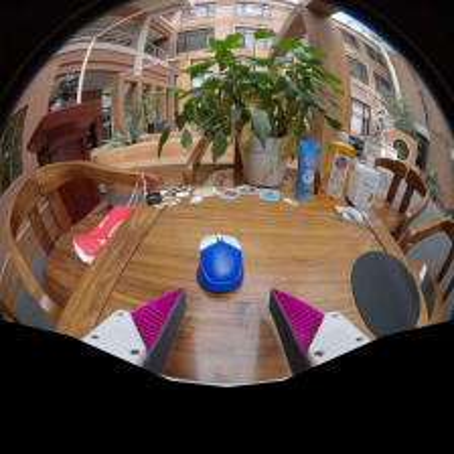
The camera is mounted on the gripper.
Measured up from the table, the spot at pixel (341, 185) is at 0.07 m.
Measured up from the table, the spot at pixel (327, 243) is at 0.00 m.
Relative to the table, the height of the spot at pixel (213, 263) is 0.03 m.
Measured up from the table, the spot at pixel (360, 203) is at 0.02 m.
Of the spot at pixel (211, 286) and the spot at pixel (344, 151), the spot at pixel (344, 151) is higher.
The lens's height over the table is 0.20 m.
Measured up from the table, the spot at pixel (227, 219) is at 0.00 m.
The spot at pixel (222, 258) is 0.04 m above the table.
